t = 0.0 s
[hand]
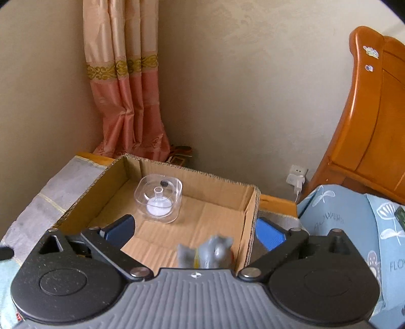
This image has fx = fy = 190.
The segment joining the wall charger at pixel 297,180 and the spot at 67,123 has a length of 98.8 cm.
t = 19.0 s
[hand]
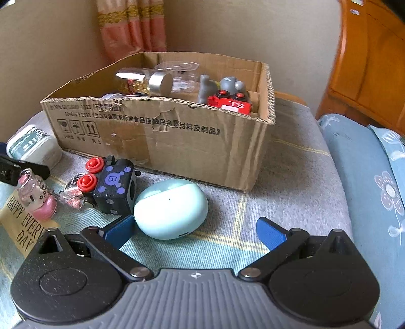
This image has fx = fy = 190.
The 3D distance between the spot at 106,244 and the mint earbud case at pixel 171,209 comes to 6.7 cm.
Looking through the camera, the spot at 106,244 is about 7.2 cm away.
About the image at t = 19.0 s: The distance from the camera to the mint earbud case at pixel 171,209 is 13.5 cm.
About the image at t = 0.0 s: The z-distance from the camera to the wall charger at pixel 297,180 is 79.4 cm.
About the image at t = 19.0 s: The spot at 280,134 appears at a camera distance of 24.3 cm.
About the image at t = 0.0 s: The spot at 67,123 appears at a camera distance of 53.7 cm.
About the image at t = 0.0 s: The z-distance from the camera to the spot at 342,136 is 46.7 cm.
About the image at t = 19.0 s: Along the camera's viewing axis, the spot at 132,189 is 15.4 cm out.
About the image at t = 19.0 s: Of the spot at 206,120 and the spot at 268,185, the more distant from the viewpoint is the spot at 268,185.
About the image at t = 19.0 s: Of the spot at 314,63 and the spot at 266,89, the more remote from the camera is the spot at 314,63.
